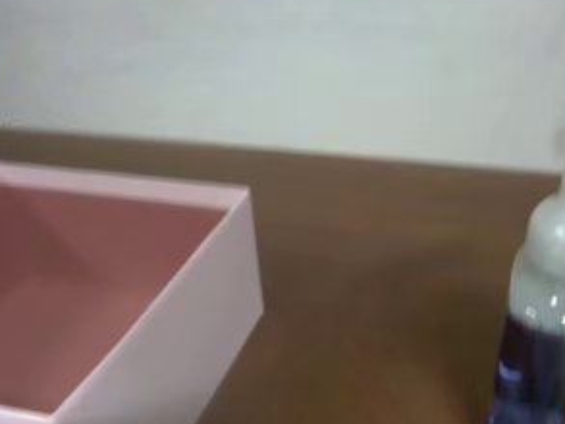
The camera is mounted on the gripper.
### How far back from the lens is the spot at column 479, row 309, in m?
About 0.409m

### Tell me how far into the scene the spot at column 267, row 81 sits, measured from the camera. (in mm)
About 647mm

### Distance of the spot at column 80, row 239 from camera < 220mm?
No

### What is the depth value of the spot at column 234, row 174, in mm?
About 628mm

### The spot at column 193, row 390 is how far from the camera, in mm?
About 331mm

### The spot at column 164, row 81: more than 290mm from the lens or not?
Yes

